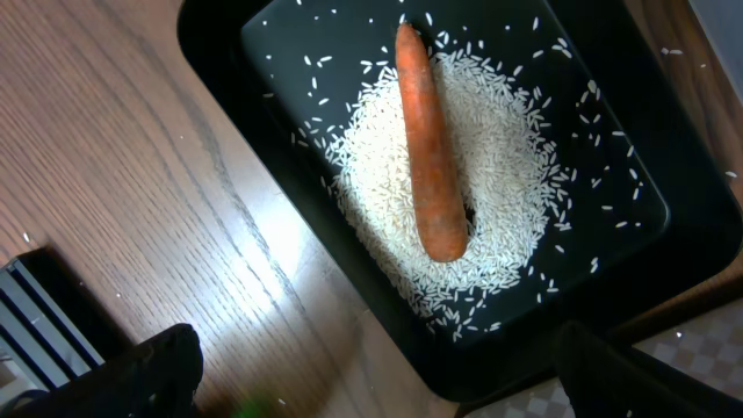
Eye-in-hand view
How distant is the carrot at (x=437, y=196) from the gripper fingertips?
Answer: About 126 mm.
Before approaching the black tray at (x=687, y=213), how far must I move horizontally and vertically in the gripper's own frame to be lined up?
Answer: 180 mm right, 24 mm down.
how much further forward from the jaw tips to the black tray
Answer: About 121 mm.
